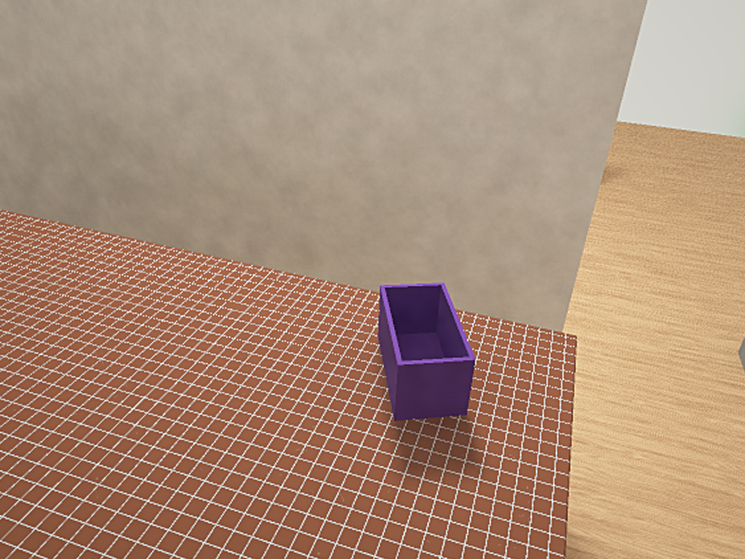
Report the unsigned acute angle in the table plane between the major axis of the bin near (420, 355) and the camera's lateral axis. 84°.
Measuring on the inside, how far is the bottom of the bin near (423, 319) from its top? 7.9 centimeters.
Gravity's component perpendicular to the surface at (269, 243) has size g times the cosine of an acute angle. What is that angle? 90°.
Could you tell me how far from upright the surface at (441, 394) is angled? 0°.
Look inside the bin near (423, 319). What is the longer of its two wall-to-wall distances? 14.5 centimeters.
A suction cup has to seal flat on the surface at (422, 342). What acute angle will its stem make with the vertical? 0°.
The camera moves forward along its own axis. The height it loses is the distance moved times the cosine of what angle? 57°.
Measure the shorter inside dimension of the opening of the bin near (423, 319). 7.6 centimeters.
